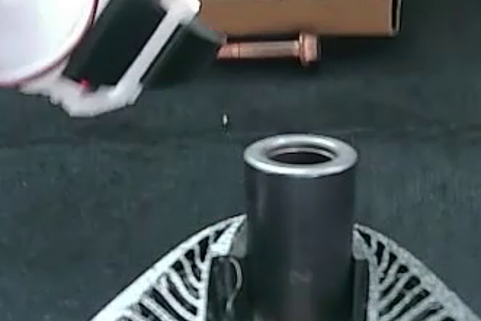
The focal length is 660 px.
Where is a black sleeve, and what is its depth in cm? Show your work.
Location: (301, 247)
Endpoints: (247, 247), (352, 249)
Size in pixels = sqrt((352 - 247)^2 + (249 - 247)^2) = 105 px
True size ≈ 1.9 cm
Depth = focal length * true size / size in pixels = 660 * 1.9 / 105 = 11.9 cm
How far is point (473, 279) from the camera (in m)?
0.308
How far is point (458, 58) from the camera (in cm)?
36.4
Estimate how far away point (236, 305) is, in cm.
12.1
